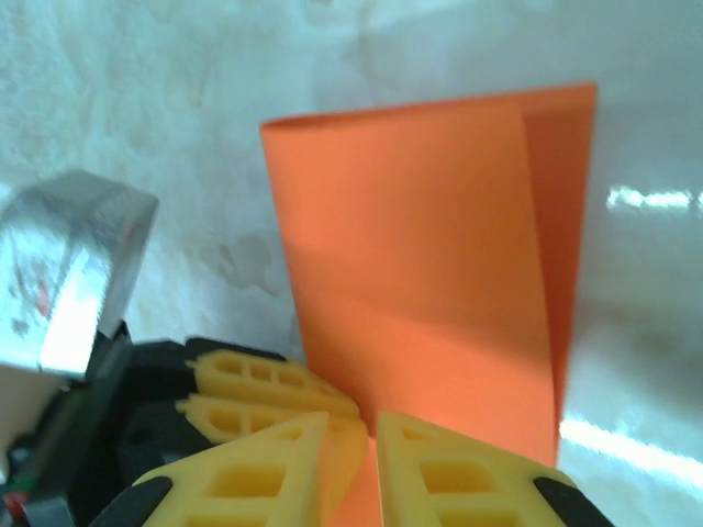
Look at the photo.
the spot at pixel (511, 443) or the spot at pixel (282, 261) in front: the spot at pixel (511, 443)
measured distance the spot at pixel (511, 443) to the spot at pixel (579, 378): 1.1 inches
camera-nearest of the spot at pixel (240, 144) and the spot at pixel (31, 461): the spot at pixel (31, 461)
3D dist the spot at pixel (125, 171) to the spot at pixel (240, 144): 4.8 inches
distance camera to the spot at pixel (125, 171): 10.2 inches
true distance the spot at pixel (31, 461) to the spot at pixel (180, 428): 1.4 inches
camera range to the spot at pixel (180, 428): 4.7 inches
